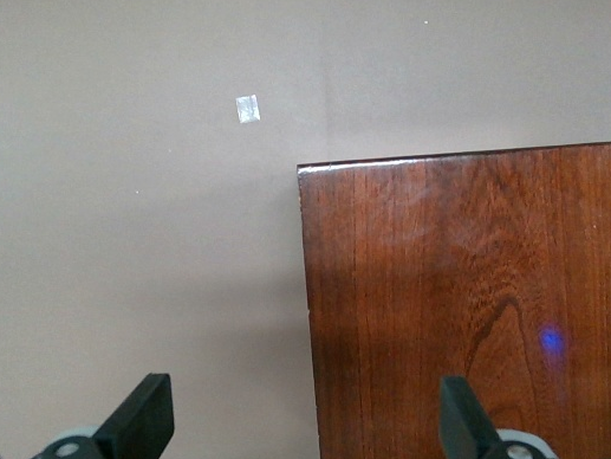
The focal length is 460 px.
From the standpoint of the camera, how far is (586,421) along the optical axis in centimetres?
36.3

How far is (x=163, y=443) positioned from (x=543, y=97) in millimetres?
559

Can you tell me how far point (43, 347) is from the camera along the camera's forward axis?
1.888 feet

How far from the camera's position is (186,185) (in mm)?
553

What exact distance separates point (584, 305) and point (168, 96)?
0.48 metres

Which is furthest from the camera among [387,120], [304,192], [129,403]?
[387,120]

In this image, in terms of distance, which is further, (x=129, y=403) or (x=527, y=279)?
(x=527, y=279)

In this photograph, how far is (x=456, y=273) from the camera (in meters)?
0.35

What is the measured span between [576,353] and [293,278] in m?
0.31

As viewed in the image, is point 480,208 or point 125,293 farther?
point 125,293

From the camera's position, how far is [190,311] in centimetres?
56.8

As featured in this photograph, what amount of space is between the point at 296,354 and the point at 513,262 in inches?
12.27

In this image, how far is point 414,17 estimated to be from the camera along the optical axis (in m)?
0.53

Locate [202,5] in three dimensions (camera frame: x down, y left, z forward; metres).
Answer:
(-0.258, 0.118, 0.532)

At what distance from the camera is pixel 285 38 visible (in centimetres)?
53.5

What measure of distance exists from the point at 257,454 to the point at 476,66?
55.3 cm

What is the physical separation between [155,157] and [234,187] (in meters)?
0.10

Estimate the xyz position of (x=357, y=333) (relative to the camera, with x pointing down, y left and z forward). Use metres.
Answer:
(0.081, -0.041, 0.354)

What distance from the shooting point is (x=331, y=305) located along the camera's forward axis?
352 millimetres

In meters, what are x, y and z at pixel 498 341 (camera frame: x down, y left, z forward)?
(0.088, -0.152, 0.356)

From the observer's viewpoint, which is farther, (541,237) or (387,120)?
(387,120)

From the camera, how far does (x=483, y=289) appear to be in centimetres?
35.1

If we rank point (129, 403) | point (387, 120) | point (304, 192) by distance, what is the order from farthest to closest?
point (387, 120), point (304, 192), point (129, 403)
